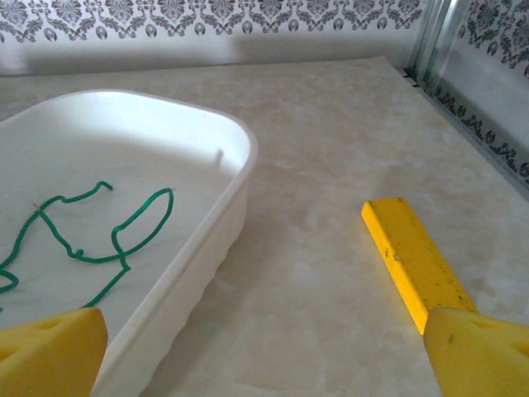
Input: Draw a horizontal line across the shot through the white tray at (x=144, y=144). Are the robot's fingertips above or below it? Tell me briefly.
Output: In the shot, the robot's fingertips are below the white tray at (x=144, y=144).
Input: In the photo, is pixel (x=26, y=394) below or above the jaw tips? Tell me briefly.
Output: In the photo, pixel (x=26, y=394) is below the jaw tips.
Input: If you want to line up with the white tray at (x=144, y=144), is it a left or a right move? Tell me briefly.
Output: Left, I think.
